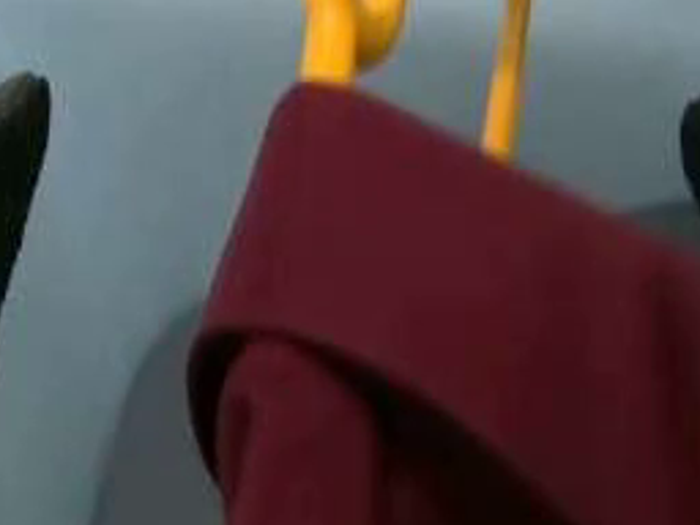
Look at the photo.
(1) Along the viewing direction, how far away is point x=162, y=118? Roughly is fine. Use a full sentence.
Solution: From the viewpoint of this photo, point x=162, y=118 is 728 millimeters away.
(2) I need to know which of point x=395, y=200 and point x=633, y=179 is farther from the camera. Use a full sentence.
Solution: In this photo, of point x=395, y=200 and point x=633, y=179, the more distant one is point x=633, y=179.
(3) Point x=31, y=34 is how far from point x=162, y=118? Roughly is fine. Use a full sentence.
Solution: The direct distance between point x=162, y=118 and point x=31, y=34 works out to 117 millimeters.
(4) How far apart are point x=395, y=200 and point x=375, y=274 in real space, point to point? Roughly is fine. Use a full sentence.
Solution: The 3D distance between point x=395, y=200 and point x=375, y=274 comes to 11 millimeters.
